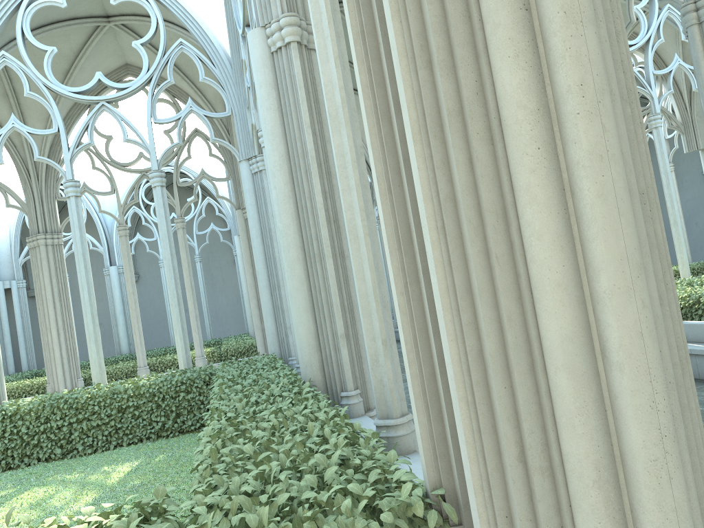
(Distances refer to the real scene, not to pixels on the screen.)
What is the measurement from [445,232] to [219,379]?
5.28 m

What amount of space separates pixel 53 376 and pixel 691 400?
13912mm

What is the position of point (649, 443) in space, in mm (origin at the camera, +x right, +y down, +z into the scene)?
(662, 400, 1358)

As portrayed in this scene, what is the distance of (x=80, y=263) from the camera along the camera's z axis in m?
9.32

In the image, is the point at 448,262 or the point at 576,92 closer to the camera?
the point at 576,92

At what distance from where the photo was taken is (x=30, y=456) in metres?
8.16

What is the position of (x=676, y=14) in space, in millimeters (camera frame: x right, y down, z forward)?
(6299, -4843, 11848)

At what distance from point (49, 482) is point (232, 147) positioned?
5.51 m

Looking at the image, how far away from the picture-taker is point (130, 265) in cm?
1392

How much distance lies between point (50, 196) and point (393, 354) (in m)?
12.3

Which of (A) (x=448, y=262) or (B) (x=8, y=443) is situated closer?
(A) (x=448, y=262)

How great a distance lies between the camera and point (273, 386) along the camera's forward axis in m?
5.08

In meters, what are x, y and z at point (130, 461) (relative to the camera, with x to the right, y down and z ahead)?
(-2.66, 2.38, 7.33)

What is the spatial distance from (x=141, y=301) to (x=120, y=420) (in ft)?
60.5

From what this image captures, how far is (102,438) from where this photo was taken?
8292 millimetres

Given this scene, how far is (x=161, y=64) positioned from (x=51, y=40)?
402cm

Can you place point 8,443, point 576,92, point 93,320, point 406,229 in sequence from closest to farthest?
point 576,92
point 406,229
point 8,443
point 93,320

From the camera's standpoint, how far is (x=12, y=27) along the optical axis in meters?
10.1

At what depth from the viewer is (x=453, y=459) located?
1.92 metres

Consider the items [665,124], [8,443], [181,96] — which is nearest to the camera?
[8,443]

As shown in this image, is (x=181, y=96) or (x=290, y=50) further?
(x=181, y=96)

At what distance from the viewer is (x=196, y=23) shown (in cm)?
990

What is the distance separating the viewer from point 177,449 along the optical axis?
24.8ft
